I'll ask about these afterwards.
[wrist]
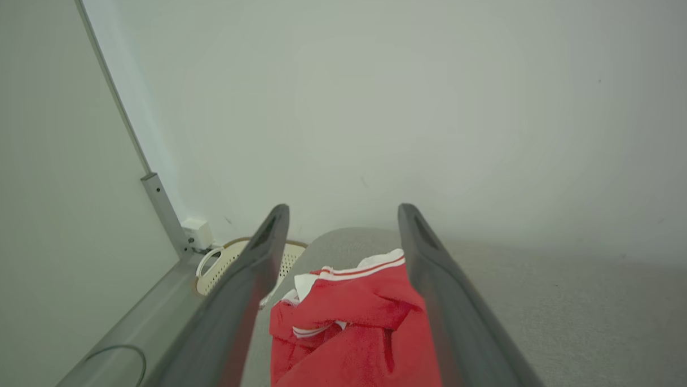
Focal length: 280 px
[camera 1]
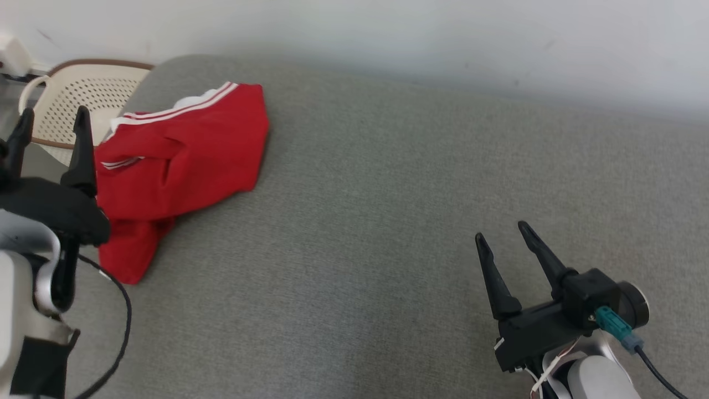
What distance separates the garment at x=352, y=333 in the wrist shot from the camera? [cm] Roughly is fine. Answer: 24
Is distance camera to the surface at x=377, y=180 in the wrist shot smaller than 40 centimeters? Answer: nope
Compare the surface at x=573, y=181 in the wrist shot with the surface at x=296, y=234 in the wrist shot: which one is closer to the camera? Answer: surface at x=573, y=181 in the wrist shot
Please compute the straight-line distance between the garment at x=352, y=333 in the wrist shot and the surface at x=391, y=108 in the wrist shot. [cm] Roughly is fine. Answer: 40
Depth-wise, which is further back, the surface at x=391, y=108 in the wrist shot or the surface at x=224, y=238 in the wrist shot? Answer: surface at x=224, y=238 in the wrist shot
